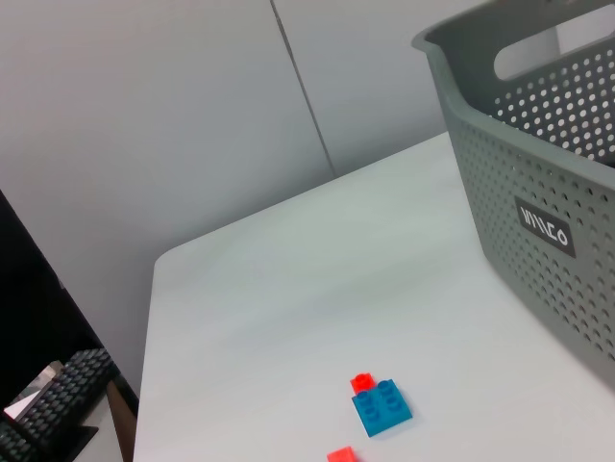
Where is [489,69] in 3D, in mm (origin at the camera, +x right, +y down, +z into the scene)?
(144, -134, 481)

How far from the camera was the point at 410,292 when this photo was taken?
20.37 inches

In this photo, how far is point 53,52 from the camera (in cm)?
68.7

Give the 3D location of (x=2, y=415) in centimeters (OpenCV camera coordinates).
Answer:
(-43.6, 25.5, 82.2)

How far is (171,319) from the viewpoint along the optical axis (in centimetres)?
62.9

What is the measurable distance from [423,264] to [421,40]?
0.687 ft

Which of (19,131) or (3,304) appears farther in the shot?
(3,304)

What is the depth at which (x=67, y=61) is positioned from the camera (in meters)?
0.694

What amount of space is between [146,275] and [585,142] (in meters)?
0.583

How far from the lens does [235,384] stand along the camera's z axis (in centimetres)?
49.2

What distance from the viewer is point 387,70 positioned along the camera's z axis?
81.4cm

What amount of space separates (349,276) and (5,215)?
0.506 metres

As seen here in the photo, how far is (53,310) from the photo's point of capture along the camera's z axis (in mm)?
900

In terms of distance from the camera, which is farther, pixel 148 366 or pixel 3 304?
pixel 3 304

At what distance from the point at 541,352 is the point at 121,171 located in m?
0.565

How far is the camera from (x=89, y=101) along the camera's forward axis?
2.353 ft

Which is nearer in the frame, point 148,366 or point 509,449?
point 509,449
